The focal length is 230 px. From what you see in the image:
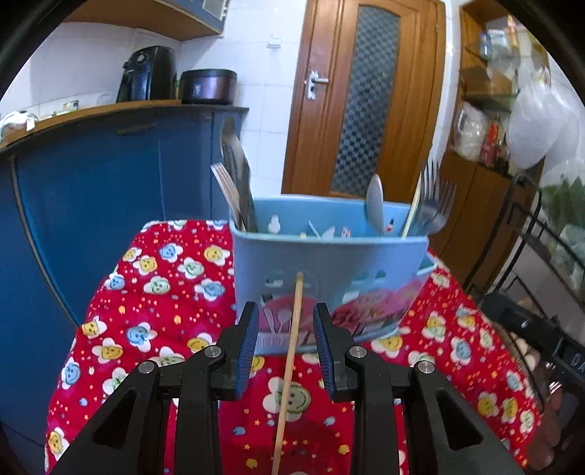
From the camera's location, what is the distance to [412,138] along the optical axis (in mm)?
1084

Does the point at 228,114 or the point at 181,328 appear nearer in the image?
the point at 181,328

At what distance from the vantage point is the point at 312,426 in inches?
5.62

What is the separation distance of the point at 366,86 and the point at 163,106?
41.92 inches

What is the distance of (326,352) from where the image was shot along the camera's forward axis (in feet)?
0.270

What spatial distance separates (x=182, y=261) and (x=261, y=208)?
7.59 inches

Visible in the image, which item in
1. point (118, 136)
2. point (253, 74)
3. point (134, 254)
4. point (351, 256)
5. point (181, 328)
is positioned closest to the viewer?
point (351, 256)

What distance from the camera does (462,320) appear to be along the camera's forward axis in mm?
238

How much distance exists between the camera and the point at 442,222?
186 millimetres

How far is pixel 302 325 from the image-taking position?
17.4cm

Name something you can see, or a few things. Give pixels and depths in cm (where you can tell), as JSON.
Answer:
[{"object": "air fryer", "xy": [146, 73]}, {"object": "red flowered cloth", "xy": [154, 314], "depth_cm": 22.2}, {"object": "cooker", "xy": [208, 86], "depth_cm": 83.5}, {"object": "black wire rack", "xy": [530, 256]}, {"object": "light blue utensil holder", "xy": [329, 263], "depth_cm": 14.1}, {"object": "blue kitchen counter", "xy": [110, 175], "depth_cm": 40.6}]

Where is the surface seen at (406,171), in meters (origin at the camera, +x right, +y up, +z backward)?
(0.733, 0.487, -1.202)

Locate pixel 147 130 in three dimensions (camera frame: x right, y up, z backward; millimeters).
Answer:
(-402, 342, -487)

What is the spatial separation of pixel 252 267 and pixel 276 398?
113 mm

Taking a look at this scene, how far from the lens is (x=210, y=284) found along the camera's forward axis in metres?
0.276

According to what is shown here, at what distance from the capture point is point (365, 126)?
3.647 feet

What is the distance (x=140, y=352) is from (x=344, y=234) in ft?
0.786

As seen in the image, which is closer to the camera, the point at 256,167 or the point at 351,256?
the point at 351,256
